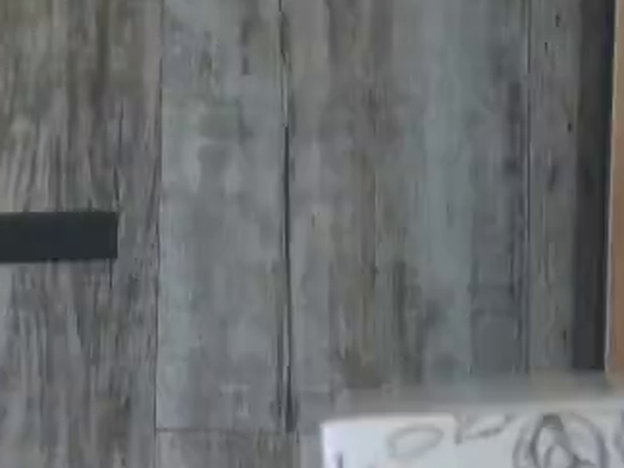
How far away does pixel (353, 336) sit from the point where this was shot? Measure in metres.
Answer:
I'd estimate 0.416 m.
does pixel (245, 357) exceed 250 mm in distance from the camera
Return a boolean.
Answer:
True
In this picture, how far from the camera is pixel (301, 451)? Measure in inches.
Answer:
I'd estimate 16.2 in.
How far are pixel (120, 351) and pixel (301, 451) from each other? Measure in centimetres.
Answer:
About 7.6 cm apart.
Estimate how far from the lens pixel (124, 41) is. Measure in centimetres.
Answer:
That's 43.8 cm.
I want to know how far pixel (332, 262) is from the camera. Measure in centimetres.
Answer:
About 42.0 cm from the camera.
